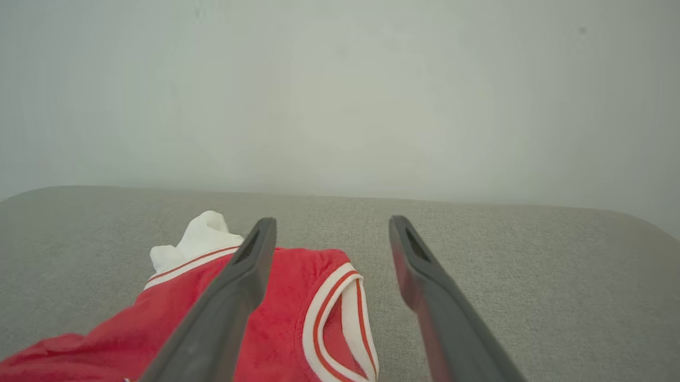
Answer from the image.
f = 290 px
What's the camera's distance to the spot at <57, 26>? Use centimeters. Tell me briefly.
The camera is separated from the spot at <57, 26> by 52.6 cm.

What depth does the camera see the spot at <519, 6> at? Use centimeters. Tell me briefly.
From where the picture was taken, the spot at <519, 6> is about 39.3 cm away.

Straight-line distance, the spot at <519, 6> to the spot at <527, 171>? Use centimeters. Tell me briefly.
From the spot at <519, 6> to the spot at <527, 171> it is 25.0 cm.

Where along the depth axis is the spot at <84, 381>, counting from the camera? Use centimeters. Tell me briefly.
The camera sees the spot at <84, 381> at a depth of 17.6 cm.

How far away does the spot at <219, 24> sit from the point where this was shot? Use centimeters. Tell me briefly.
The camera is separated from the spot at <219, 24> by 47.7 cm.

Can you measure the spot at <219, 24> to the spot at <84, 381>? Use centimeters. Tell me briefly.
As the crow flies, the spot at <219, 24> to the spot at <84, 381> is 50.0 cm.

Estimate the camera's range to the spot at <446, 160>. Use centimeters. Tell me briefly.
From where the picture was taken, the spot at <446, 160> is about 50.9 cm away.

